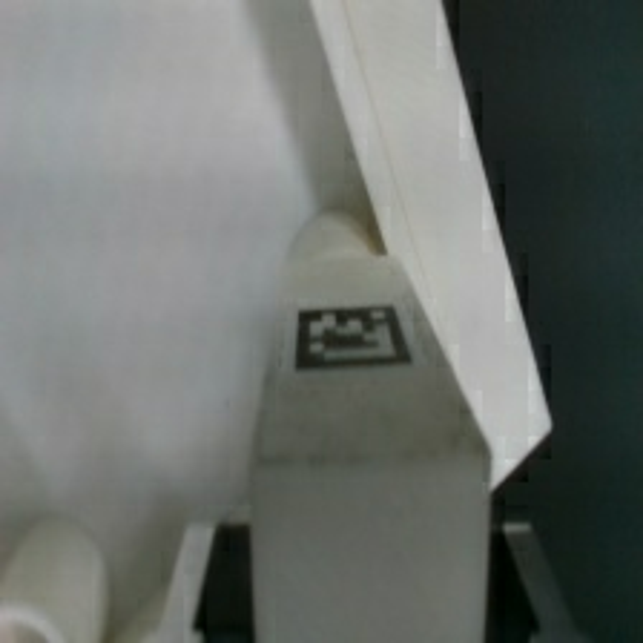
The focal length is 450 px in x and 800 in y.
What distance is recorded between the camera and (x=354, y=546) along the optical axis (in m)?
0.06

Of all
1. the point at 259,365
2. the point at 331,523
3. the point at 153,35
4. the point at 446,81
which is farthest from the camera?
the point at 259,365

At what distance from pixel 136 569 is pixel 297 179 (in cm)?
10.0

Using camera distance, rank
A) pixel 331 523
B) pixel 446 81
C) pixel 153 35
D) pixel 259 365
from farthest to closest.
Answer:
pixel 259 365
pixel 153 35
pixel 446 81
pixel 331 523

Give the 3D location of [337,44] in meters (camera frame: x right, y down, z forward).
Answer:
(0.003, -0.037, 0.110)

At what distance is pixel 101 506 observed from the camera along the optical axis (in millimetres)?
161

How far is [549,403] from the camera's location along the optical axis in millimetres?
163

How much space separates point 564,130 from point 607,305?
1.55 inches

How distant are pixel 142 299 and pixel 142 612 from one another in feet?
0.22

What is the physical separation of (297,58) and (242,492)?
86mm

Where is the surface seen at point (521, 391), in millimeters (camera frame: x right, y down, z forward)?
(56, 12, 130)

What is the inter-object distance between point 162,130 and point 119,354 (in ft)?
0.15

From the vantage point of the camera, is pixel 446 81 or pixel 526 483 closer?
pixel 446 81

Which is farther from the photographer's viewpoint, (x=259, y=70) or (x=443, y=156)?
(x=259, y=70)

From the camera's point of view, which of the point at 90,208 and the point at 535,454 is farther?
the point at 535,454

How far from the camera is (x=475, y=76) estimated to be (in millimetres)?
141

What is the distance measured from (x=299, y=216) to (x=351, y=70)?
0.04 meters

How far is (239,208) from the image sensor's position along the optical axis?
14.3 centimetres

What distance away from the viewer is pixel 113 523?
162 mm

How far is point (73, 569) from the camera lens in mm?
152

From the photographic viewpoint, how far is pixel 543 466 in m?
0.17

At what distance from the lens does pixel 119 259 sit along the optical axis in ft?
0.47

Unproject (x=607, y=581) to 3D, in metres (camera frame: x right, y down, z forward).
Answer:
(0.110, 0.059, 0.178)
